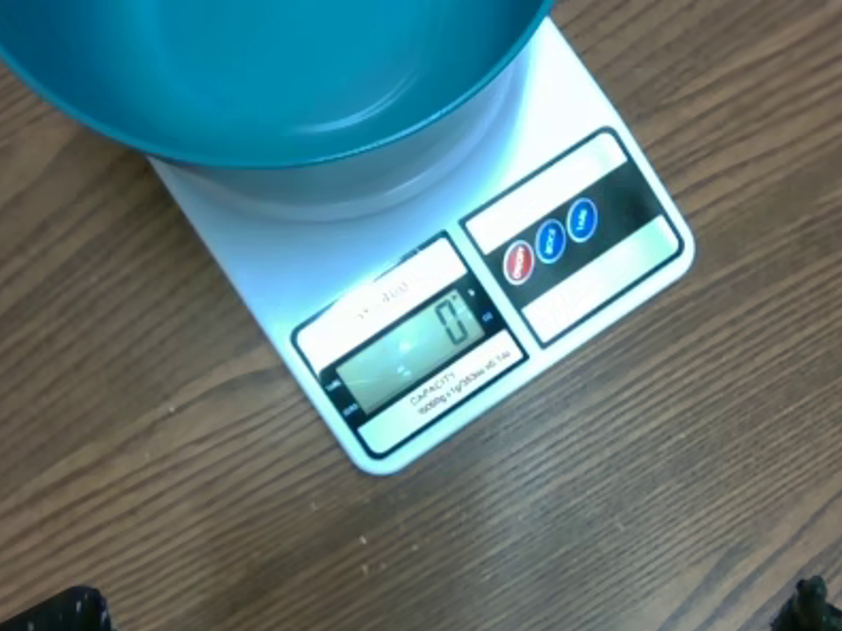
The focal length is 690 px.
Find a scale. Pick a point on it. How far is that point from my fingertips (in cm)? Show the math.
Where the fingertips would meet: pixel (446, 628), depth ≈ 9.5 cm
Scale: pixel (434, 258), depth ≈ 24.8 cm
Ahead = object depth − fingertip depth = 24.8 − 9.5 = 15.3 cm
Right of the fingertips ≈ -0.6 cm
Down from the fingertips ≈ -7.9 cm
Total distance = √(ahead² + right² + down²) = √(15.3² + (-0.6)² + (-7.9)²) = 17.2 cm
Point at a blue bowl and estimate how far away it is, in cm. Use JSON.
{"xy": [226, 83], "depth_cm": 23.1}
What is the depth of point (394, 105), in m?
0.229
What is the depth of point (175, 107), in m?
0.221
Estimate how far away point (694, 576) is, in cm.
26.6
